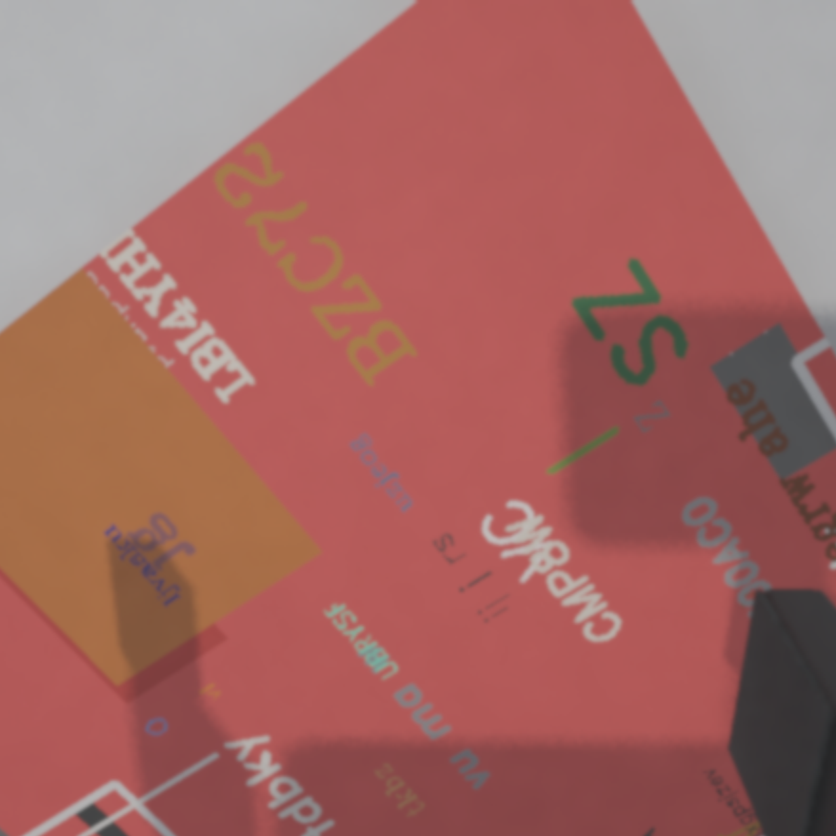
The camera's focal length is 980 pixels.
(1) How much more forward travel do the fingers need to be level with the book near (385, 513)? Reply in plain English.
Solution: 5 centimetres ahead.
(2) to reach pixel (126, 444) the gripper should move how much each direction in its frame
Reply in plain English.
Solution: Shift 4 centimetres to the left, 1 centimetre up and 5 centimetres forward.
(3) Please check if the fingers are aligned to the book near (385, 513) within 2 centimetres.
Solution: yes
